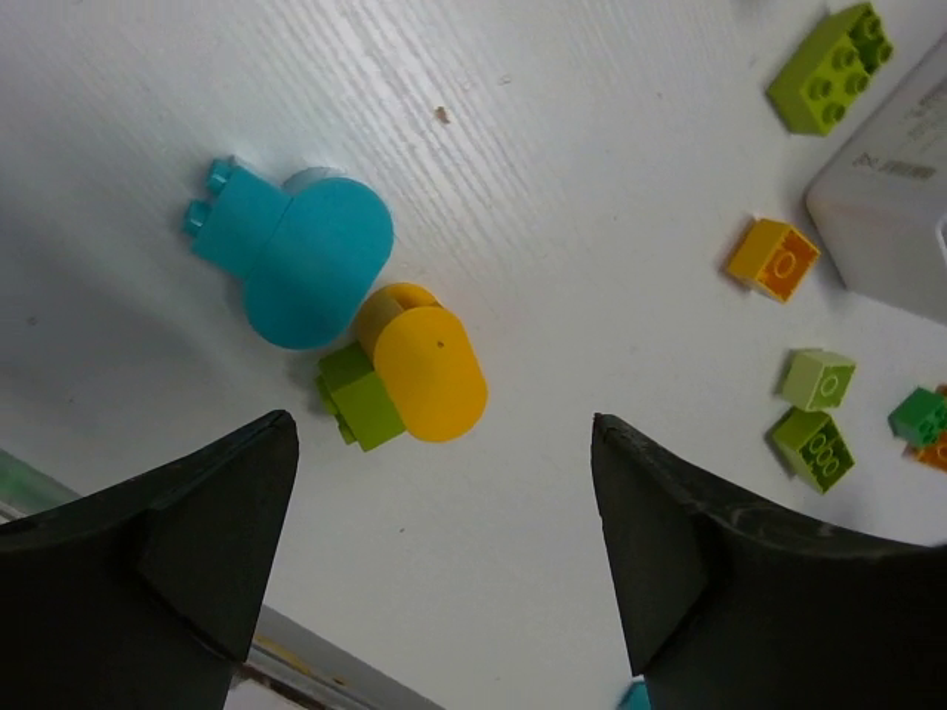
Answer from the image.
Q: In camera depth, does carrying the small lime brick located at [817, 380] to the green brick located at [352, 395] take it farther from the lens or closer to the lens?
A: closer
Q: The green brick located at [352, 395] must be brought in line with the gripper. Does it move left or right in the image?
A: right
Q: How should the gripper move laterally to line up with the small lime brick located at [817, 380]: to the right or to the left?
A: right
